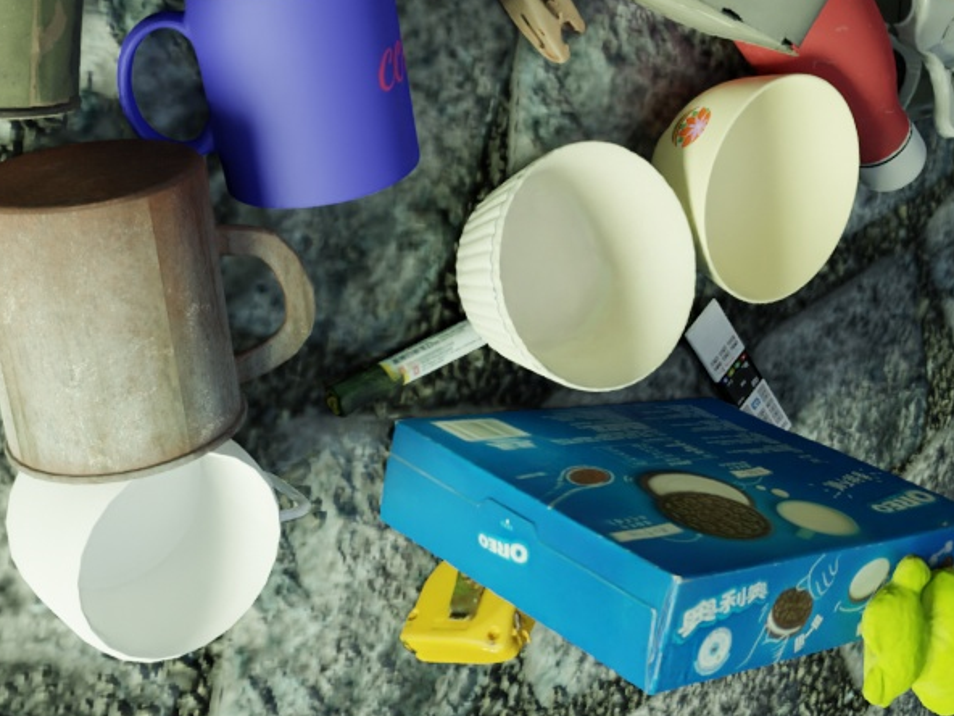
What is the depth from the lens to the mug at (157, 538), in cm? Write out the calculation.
Edge pixels: (8, 507), (309, 507)
Physical size parallel to the image plane ≈ 12.2 cm
Size in the image = 309 − 8 = 301 px
Focal length ≈ 1480 px
Distance from the camera = focal length × physical size ÷ size in the image = 1480 × 12.2 ÷ 301 = 60.0 cm
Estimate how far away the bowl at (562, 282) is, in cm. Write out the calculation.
Edge pixels: (583, 141), (583, 391)
Physical size parallel to the image plane ≈ 11.9 cm
Size in the image = 391 − 141 = 250 px
Distance from the camera = focal length × physical size ÷ size in the image = 1480 × 11.9 ÷ 250 = 70.4 cm
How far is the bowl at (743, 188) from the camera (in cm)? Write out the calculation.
Edge pixels: (755, 76), (755, 304)
Physical size parallel to the image plane ≈ 11.9 cm
Size in the image = 304 − 76 = 228 px
Distance from the camera = focal length × physical size ÷ size in the image = 1480 × 11.9 ÷ 228 = 77.2 cm
